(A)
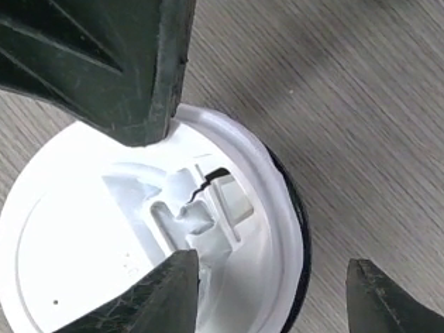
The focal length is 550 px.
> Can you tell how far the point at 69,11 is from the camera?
10.7 cm
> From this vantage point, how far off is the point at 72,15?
10.7 cm
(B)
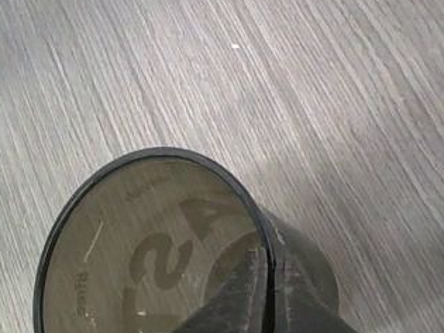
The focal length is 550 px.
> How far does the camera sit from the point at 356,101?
24.2 cm
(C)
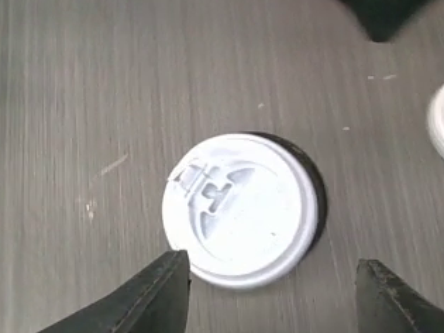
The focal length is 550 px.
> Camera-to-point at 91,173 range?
42.3 cm
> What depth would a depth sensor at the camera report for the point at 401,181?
44.0 cm
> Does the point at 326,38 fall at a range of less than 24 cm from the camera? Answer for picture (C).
no
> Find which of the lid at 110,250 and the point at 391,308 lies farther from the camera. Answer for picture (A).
the lid at 110,250
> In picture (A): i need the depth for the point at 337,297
25.2 cm
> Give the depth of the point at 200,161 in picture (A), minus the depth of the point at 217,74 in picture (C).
-30.9 cm
